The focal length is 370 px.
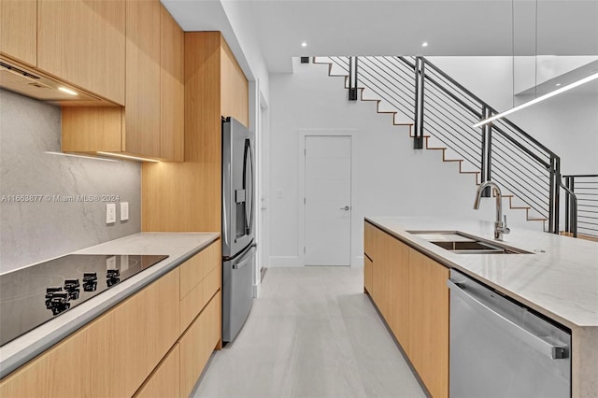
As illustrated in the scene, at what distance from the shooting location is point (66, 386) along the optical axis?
36.8 inches

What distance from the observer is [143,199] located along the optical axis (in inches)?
106

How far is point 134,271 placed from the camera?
1.47 metres

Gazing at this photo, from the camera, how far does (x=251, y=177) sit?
342cm

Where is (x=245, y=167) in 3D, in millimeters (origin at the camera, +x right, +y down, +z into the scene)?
(-449, -262, 3129)

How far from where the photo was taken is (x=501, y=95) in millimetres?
6160

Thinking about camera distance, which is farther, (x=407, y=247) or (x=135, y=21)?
(x=407, y=247)

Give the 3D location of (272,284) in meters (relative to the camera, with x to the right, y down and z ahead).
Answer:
(-0.32, 1.04, 4.55)

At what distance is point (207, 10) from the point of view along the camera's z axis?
7.68ft

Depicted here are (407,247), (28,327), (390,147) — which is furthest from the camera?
(390,147)

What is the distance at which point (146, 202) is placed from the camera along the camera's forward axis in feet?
8.81

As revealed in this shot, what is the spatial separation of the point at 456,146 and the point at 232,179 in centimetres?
425

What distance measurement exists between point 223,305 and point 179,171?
40.2 inches

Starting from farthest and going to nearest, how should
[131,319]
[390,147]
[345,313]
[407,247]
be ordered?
[390,147] > [345,313] > [407,247] > [131,319]

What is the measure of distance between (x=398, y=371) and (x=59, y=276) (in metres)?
2.02

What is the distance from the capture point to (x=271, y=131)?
555 cm

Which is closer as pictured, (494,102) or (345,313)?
(345,313)

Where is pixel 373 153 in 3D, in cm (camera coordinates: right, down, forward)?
(111, -68, 560)

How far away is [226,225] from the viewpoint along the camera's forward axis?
267 cm

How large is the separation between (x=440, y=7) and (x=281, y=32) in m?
1.59

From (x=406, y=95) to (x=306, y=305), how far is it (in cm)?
373

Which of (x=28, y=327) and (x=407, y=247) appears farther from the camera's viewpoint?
(x=407, y=247)

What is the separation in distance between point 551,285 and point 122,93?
6.37 feet
